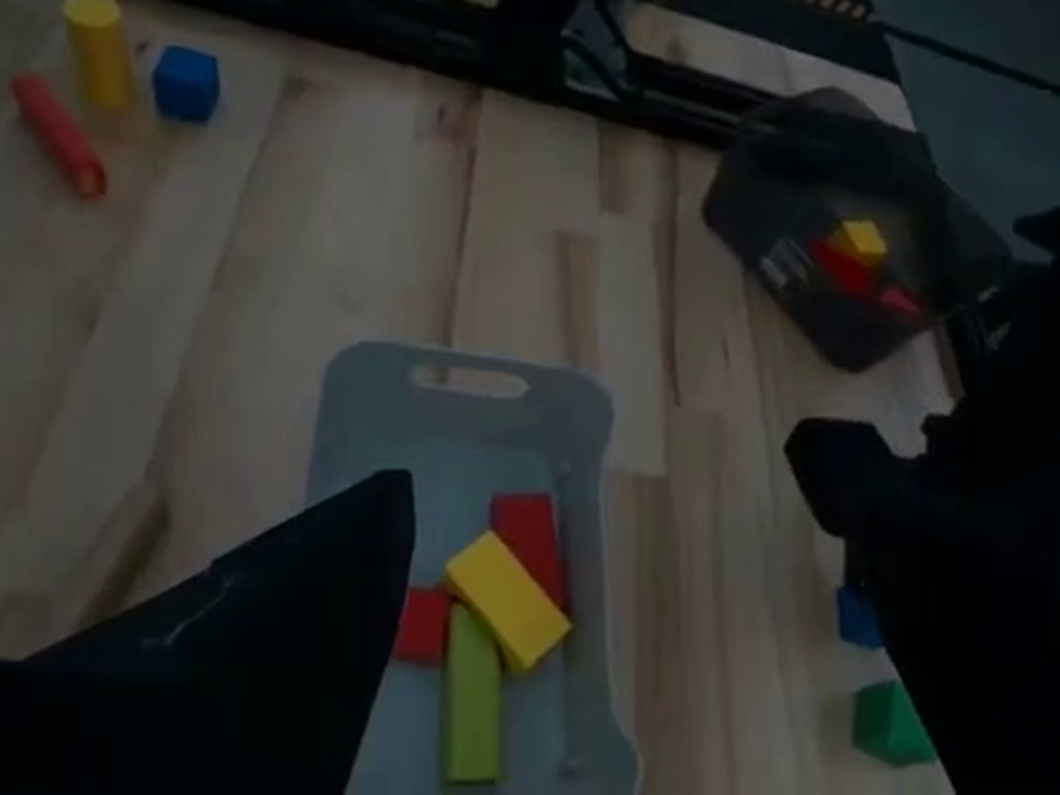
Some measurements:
From the viewpoint of someone facing the lens, which side is the long yellow wooden block at (493, 583) on when compared to the small green cube at (893, 739), right or left?
A) left
B) right
Answer: B) right
If the arm on the image's left takes whichever of the two is further left, which does it take, the small green cube at (893, 739) or the red bar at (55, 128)?
A) the small green cube
B) the red bar
Answer: B) the red bar
Would sliding the red bar rightward in the image start closing the horizontal gap to the long yellow wooden block at (493, 583)?
A) no
B) yes
Answer: B) yes
